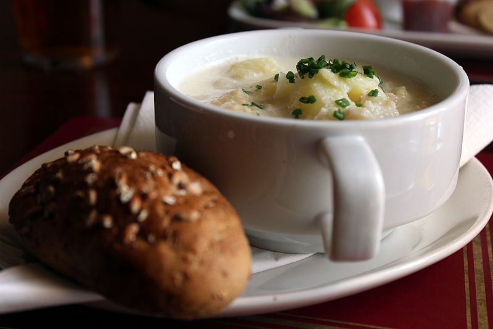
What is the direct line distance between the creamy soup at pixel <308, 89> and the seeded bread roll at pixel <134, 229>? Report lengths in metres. 0.10 m
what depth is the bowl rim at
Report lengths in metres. 0.32 m
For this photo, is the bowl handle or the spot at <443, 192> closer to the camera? The bowl handle
